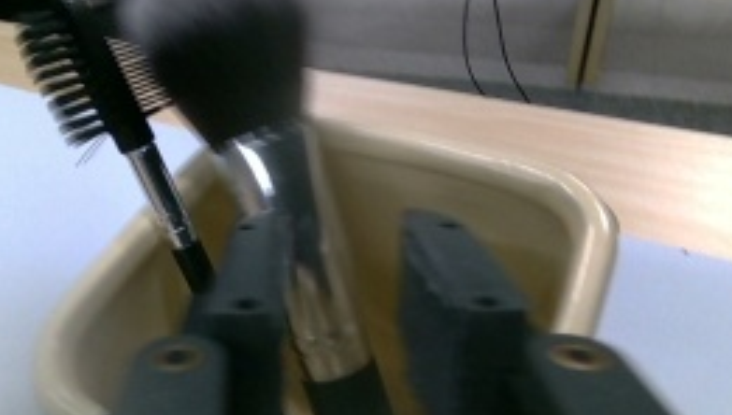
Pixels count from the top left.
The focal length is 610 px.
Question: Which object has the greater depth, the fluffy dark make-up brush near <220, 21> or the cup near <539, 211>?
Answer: The cup

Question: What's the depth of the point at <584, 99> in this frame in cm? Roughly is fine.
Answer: ~147 cm

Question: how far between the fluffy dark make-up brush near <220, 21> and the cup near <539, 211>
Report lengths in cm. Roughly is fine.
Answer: ~7 cm

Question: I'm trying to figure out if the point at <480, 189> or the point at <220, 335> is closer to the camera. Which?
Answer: The point at <220, 335>

